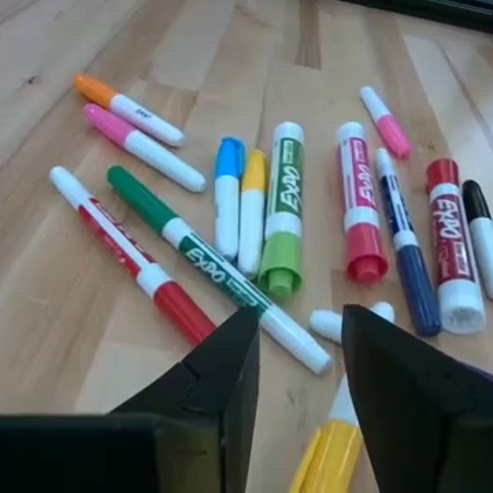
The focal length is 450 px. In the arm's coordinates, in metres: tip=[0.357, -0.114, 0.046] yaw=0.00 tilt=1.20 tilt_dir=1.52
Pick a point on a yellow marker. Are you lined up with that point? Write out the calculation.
Yellow marker: pixel (323, 459)
Spot straight below the gripper: (271, 432)
Gap right in the picture ≈ 0.014 m
Gap up in the picture ≈ -0.012 m
Picture right, in the arm's axes = (cos(yaw), sin(yaw)) = (cos(0.00), sin(0.00)) = (1.000, 0.000)
Picture up, in the arm's axes = (-sin(yaw), cos(yaw)) = (0.000, 1.000)
Move = gap right × picture right + gap up × picture up = 0.014 × (1.000, 0.000) + (-0.012) × (0.000, 1.000) = (0.014, -0.012) m
Target = tip + move = (0.357, -0.114) + (0.014, -0.012) = (0.371, -0.126) m
Length of the move = √(0.014² + (-0.012)²) = 0.018 m
Lined up (within 0.02 m)? 0.018 < 0.02, so yes
